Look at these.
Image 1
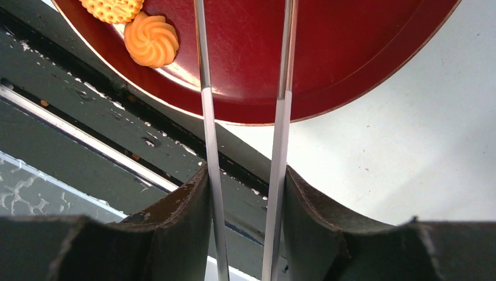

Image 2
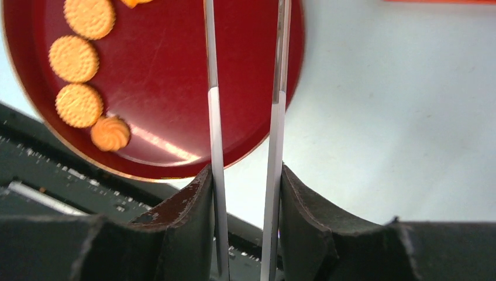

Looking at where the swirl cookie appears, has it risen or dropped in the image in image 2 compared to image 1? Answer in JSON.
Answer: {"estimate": "dropped"}
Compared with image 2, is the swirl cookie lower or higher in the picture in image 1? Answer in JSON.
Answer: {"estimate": "higher"}
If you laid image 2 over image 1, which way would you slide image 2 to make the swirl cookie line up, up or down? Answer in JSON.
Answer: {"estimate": "up"}
